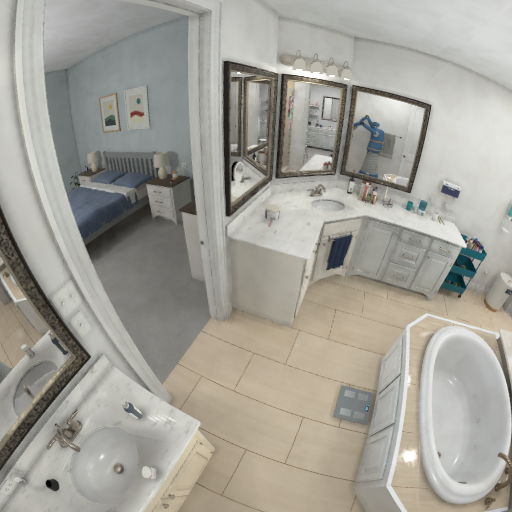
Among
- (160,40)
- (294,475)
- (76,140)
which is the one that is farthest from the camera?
(76,140)

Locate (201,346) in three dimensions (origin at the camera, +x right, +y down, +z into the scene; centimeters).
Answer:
(-49.1, 81.5, 207.2)

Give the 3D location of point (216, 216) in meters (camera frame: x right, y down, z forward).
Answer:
(-0.267, -0.267, 1.632)

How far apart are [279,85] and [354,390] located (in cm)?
276.9

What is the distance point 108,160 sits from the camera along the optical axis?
4.143 meters

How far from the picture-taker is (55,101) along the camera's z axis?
3354 millimetres

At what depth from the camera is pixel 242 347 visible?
2.087 metres

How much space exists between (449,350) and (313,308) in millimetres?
1440

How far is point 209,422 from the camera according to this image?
1.522 m

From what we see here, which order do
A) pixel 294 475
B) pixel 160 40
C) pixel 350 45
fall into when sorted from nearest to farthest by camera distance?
pixel 294 475
pixel 350 45
pixel 160 40

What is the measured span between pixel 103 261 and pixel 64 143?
3724 mm

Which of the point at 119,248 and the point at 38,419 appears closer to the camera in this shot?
the point at 38,419

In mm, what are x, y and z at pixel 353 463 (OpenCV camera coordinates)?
(709, 1508, 1232)

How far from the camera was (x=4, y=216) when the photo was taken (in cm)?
41.3

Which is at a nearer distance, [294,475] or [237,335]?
[294,475]

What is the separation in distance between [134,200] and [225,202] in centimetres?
254.8

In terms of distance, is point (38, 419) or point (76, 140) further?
point (76, 140)

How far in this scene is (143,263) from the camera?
2.952 m

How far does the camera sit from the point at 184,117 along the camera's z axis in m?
3.086

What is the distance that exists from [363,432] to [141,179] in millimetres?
4430

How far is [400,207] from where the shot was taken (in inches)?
99.75

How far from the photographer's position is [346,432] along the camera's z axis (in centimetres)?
144.4

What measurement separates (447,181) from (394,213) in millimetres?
845
